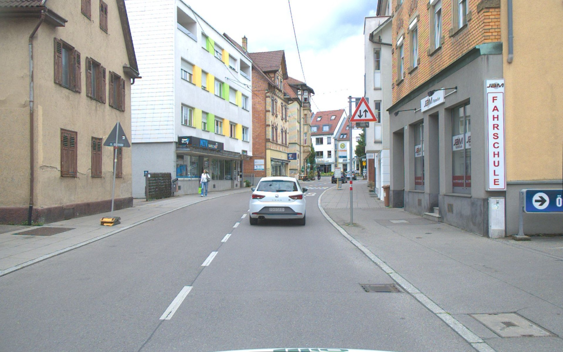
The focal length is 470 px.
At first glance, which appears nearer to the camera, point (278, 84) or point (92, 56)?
point (92, 56)

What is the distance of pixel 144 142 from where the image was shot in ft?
104

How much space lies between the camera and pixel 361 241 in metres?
11.0

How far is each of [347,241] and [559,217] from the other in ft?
16.2

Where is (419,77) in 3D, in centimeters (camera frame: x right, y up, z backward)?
(477, 327, -1694)

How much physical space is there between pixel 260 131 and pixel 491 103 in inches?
1819

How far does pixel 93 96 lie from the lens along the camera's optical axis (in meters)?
17.1

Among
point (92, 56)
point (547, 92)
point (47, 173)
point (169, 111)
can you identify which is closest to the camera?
point (547, 92)

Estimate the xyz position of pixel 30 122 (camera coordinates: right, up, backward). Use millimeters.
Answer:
(-7300, 1373, -13540)

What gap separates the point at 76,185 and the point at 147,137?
16.2m

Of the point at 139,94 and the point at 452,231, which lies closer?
the point at 452,231

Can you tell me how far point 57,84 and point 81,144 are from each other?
7.59 ft

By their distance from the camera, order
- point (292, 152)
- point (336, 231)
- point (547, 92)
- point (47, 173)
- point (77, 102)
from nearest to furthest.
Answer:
point (547, 92) < point (336, 231) < point (47, 173) < point (77, 102) < point (292, 152)

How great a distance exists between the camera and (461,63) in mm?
12629

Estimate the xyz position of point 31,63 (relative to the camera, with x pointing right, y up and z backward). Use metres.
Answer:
(-7.24, 2.97, -13.47)

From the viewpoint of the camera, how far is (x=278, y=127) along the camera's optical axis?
60.4 metres

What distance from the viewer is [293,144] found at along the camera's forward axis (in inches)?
2836

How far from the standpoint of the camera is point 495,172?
11129 millimetres

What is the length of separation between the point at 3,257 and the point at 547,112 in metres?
12.0

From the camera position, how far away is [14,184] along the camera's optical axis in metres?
13.5

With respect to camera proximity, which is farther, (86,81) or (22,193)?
(86,81)

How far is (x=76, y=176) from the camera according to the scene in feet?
52.1

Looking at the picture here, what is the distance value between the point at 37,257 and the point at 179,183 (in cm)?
2343
